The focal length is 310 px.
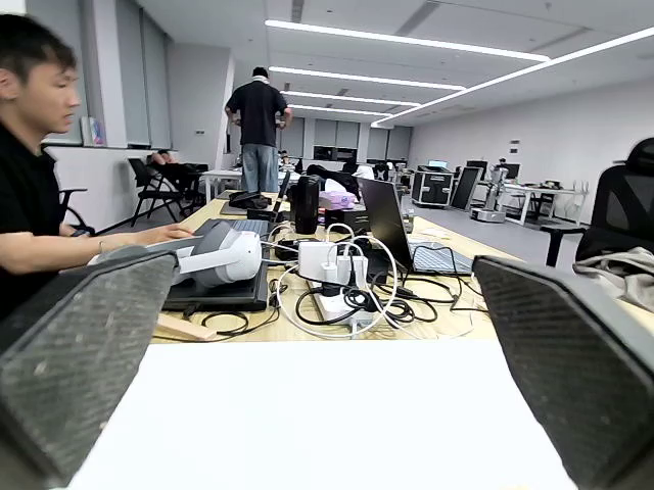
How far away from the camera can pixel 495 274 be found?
0.079 m

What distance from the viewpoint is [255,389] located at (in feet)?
1.159

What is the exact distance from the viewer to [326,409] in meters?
0.333

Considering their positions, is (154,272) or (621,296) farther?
(621,296)

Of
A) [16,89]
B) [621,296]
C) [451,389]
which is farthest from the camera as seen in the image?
[621,296]

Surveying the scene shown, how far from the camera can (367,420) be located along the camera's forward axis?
323mm

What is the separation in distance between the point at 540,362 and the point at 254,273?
529 mm

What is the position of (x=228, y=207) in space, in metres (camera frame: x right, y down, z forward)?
(-0.463, -0.216, 1.480)

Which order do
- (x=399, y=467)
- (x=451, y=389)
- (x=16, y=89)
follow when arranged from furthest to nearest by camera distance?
(x=16, y=89) > (x=451, y=389) > (x=399, y=467)

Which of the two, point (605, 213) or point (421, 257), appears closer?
point (421, 257)

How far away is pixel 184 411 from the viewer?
0.315 meters

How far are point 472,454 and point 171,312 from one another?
456mm

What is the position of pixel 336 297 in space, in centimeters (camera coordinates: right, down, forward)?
(2.0, 7.9, 54.7)

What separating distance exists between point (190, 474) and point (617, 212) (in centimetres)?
189.3

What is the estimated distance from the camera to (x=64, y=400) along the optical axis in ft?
0.164

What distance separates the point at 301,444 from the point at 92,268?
289 mm

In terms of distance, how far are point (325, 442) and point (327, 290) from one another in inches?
11.10

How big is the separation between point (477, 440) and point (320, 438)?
0.517 ft

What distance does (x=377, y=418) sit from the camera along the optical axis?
0.327 m

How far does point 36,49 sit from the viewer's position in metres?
0.662

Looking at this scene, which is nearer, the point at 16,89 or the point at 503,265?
the point at 503,265

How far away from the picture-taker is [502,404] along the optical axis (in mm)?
360

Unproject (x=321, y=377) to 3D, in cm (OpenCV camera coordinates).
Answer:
(-0.5, 15.4, 38.1)
